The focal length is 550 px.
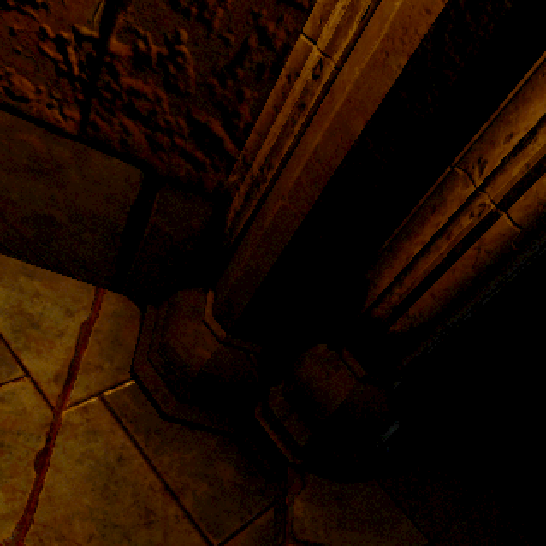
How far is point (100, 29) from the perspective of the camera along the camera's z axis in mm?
1399

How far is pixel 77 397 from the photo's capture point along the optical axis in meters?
1.65

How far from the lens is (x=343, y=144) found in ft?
4.11

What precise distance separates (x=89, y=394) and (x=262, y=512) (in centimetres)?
66

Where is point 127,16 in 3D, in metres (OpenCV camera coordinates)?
(-0.33, -0.58, 1.38)

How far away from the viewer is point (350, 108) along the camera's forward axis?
48.1 inches

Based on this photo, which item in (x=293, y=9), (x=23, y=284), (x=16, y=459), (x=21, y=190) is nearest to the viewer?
(x=293, y=9)

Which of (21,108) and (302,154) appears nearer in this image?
(302,154)

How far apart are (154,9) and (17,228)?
2.78 ft

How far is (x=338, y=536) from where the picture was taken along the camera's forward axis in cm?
160

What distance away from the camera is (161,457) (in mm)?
1637

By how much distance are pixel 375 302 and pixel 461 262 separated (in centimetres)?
28

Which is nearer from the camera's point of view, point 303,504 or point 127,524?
point 127,524

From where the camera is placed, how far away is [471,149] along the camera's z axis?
1.27 metres

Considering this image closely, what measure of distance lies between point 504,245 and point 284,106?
650mm

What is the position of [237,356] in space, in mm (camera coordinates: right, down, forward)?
(-110, 275, 1718)

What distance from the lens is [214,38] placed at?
140 cm

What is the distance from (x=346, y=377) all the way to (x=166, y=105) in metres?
0.91

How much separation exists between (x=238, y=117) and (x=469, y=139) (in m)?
0.61

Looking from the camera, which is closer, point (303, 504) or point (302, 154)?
point (302, 154)

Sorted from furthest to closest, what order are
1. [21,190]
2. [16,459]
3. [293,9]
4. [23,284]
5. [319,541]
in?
[23,284] > [21,190] > [319,541] > [16,459] > [293,9]

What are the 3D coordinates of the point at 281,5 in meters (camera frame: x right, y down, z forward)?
(0.02, -0.60, 1.35)

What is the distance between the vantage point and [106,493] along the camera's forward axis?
149 cm
